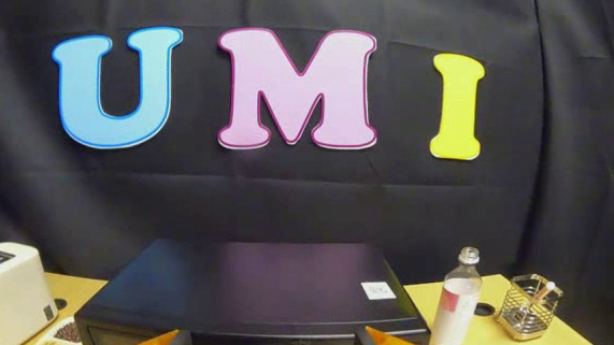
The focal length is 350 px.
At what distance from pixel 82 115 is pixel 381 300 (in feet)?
2.404

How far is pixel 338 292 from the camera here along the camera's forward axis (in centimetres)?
32.4

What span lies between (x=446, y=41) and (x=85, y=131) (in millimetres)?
925

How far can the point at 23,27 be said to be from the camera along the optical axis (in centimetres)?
59.6

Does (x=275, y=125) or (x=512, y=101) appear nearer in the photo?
(x=275, y=125)

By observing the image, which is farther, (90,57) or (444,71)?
(444,71)

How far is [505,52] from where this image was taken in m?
0.868

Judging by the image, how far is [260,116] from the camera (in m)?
0.755

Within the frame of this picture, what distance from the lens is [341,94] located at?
784mm

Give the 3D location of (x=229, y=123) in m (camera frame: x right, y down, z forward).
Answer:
(-0.165, -0.124, 0.741)

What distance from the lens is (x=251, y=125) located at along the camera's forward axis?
0.751 metres

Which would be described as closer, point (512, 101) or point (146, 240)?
point (146, 240)

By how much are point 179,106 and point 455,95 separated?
26.68 inches

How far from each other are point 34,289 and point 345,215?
2.190 feet

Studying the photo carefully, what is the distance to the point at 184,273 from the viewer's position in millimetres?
355

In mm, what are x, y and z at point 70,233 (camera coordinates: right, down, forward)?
(-548, 158, 677)

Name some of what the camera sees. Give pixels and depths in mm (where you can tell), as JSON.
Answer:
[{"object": "wire holder", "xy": [528, 307]}, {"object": "clear bottle", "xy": [457, 299]}, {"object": "black toaster oven", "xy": [252, 297], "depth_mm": 310}]

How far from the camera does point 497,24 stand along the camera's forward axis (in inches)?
33.70
